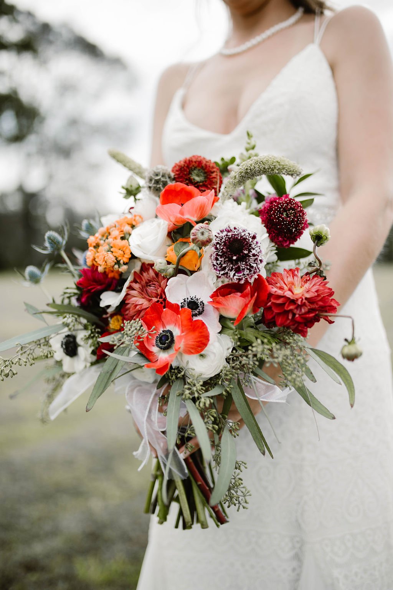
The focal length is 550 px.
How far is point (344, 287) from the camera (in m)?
0.958
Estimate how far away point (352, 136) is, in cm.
102.4
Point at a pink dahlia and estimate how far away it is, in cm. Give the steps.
Pixel: (298, 301)
Opposite edges: (266, 302), (337, 301)
Apparent span = sqrt((337 - 266)**2 + (302 - 301)**2) = 71 px
True span ~ 9.5 cm
Distance from the camera = focal length * true span / apparent span = 550 * 9.5 / 71 = 73.6 cm
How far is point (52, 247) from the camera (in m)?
0.940
